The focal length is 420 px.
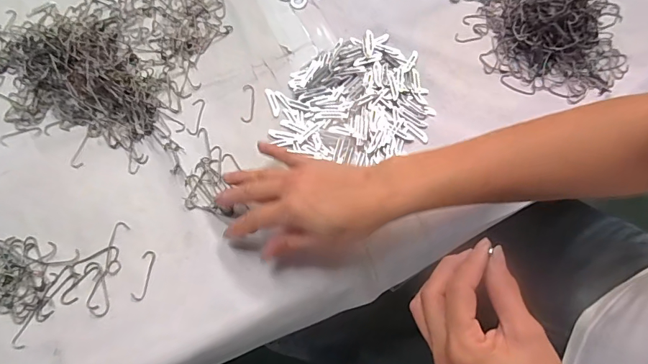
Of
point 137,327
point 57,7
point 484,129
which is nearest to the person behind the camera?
point 137,327

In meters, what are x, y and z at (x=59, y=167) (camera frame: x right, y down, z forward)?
(-0.265, -0.014, 0.416)

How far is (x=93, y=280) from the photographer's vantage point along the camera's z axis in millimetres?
373

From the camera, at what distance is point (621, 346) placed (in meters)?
0.334

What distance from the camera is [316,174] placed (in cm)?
33.8

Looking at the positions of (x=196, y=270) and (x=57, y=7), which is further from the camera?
(x=57, y=7)

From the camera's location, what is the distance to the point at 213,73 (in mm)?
455

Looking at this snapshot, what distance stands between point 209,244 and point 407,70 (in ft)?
0.891

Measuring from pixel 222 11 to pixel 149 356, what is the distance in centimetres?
37.1

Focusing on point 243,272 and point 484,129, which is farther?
point 484,129

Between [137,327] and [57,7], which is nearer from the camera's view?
[137,327]

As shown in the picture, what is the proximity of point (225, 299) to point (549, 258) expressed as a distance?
348mm

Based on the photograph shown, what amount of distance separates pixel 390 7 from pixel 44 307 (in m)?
0.465

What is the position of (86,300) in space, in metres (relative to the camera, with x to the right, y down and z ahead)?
(-0.211, 0.105, 0.367)

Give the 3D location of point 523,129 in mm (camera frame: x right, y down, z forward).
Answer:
(151, -40, 315)

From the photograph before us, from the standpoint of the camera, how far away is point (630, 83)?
1.440 feet

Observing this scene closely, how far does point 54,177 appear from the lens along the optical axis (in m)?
0.413

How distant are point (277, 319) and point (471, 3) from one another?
15.97 inches

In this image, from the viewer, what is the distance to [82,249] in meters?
0.383

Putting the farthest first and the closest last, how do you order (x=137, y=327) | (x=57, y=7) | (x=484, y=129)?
(x=57, y=7)
(x=484, y=129)
(x=137, y=327)

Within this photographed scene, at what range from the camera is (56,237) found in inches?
15.31

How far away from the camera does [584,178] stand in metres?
0.305

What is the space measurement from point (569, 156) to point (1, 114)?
53.7 cm
